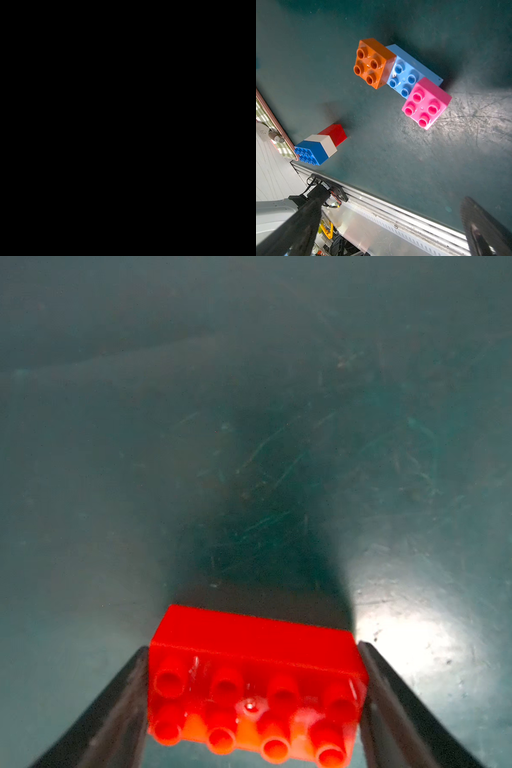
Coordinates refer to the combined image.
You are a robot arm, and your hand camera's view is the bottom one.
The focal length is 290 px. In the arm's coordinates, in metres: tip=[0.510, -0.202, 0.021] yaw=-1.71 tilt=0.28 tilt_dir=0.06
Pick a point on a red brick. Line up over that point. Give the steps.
Red brick: pixel (256, 681)
Going straight down, the gripper lands at: (253, 667)
Offset right in the picture ≈ 0.001 m
Offset up in the picture ≈ 0.007 m (measured parallel to the ground, though from here the point appears below the landing spot)
Picture right, in the arm's axes = (cos(yaw), sin(yaw)) = (cos(-1.71), sin(-1.71)) = (-0.139, -0.990)
Picture up, in the arm's axes = (-sin(yaw), cos(yaw)) = (0.990, -0.139)
Move = offset right × picture right + offset up × picture up = 0.001 × (-0.139, -0.990) + 0.007 × (0.990, -0.139) = (0.007, -0.002) m
Target = tip + move = (0.510, -0.202) + (0.007, -0.002) = (0.517, -0.204) m
Distance to move = √(0.007² + (-0.002)²) = 0.007 m
Lined up to begin with (within 0.02 m)? 0.007 < 0.02, so yes
